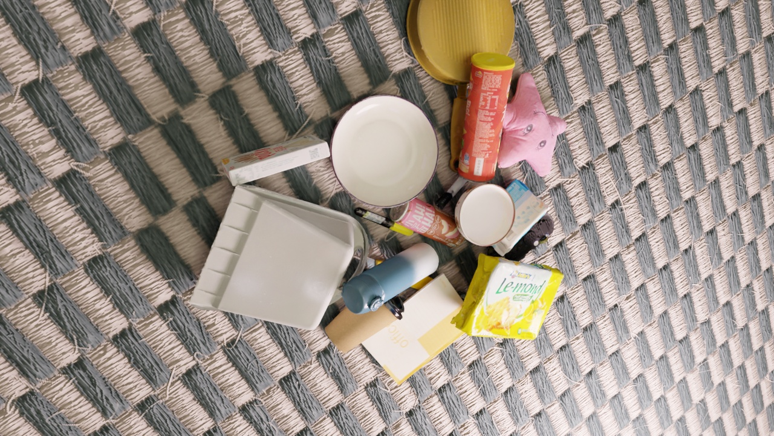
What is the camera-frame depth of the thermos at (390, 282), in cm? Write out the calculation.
Edges: (345, 305), (435, 251)
Actual size parallel to the image plane ≈ 18.4 cm
Size in pixels = √((435 − 345)² + (305 − 251)²) = 105 px
Focal length ≈ 550 px
Distance = focal length × actual size ÷ size in pixels = 550 × 18.4 ÷ 105 = 96.4 cm
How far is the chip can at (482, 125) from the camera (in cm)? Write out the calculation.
Edges: (494, 52), (478, 181)
Actual size parallel to the image plane ≈ 22.5 cm
Size in pixels = √((494 − 478)² + (181 − 52)²) = 130 px
Distance = focal length × actual size ÷ size in pixels = 550 × 22.5 ÷ 130 = 95.2 cm
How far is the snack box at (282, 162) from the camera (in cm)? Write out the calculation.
Edges: (224, 173), (328, 144)
Actual size parallel to the image plane ≈ 16.9 cm
Size in pixels = √((328 − 224)² + (173 − 144)²) = 108 px
Distance = focal length × actual size ÷ size in pixels = 550 × 16.9 ÷ 108 = 86.1 cm
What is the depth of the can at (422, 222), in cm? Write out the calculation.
Edges: (391, 208), (461, 243)
Actual size parallel to the image plane ≈ 14.6 cm
Size in pixels = √((461 − 391)² + (243 − 208)²) = 78 px
Distance = focal length × actual size ÷ size in pixels = 550 × 14.6 ÷ 78 = 102.9 cm
